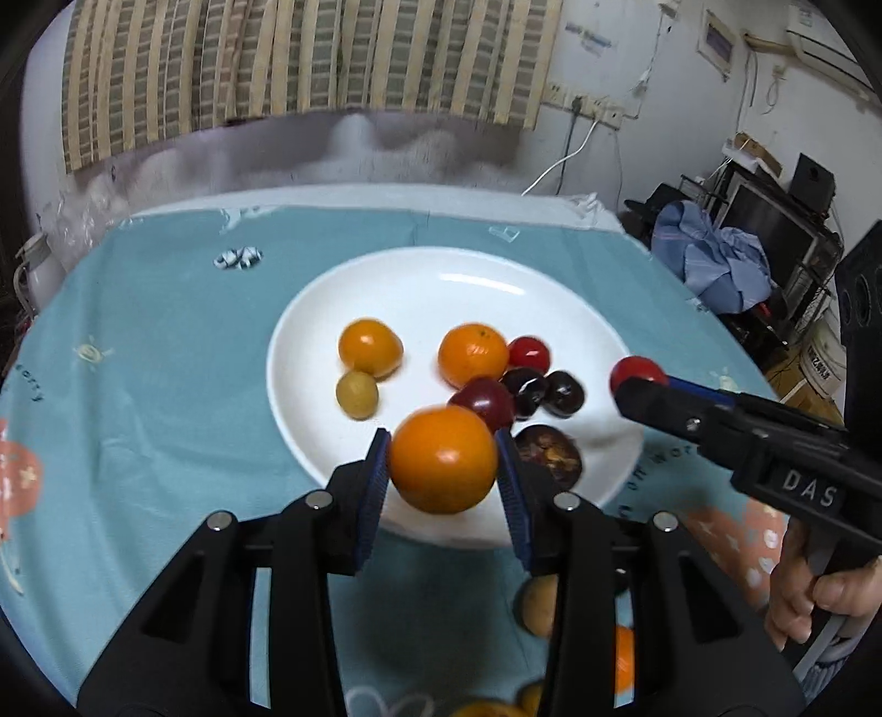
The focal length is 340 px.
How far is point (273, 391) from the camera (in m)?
0.166
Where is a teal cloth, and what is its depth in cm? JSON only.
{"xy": [182, 372], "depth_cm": 19.5}
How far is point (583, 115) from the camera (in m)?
0.851
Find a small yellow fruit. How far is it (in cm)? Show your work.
Position in the image: (356, 389)
Edges: (357, 370), (357, 419)
Size in pixels = 419 − 370 = 49 px
Physical size ≈ 2.9 cm
Depth = focal length × physical size ÷ size in pixels = 340 × 2.9 ÷ 49 = 20.1 cm
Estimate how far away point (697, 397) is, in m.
0.100
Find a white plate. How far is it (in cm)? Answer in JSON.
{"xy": [424, 292], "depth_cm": 28.6}
